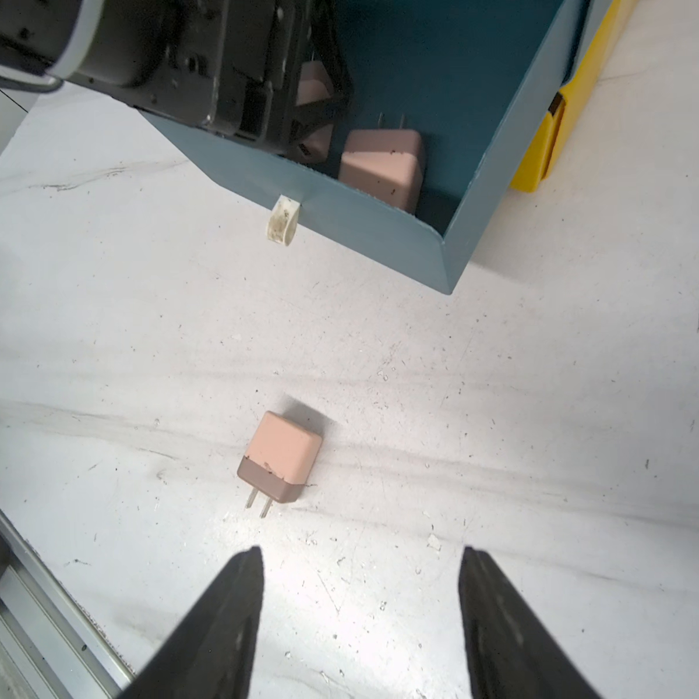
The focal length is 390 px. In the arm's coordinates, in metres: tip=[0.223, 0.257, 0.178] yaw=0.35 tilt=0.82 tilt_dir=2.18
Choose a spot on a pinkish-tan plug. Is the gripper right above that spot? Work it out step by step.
Pinkish-tan plug: at (283, 447)
Going straight down, the gripper lands at: (434, 523)
Error right in the image ≈ -0.093 m
Error up in the image ≈ 0.042 m
Image right, in the arm's axes = (cos(yaw), sin(yaw)) = (cos(0.35), sin(0.35)) = (0.939, 0.343)
Image up, in the arm's axes = (-sin(yaw), cos(yaw)) = (-0.343, 0.939)
Move = error right * image right + error up * image up = -0.093 * (0.939, 0.343) + 0.042 * (-0.343, 0.939) = (-0.102, 0.008) m
New position = tip + move = (0.223, 0.257) + (-0.102, 0.008) = (0.121, 0.265) m
Length of the move = sqrt((-0.102)^2 + 0.008^2) = 0.102 m
Lined up (within 0.02 m)? 0.102 >= 0.02, so no
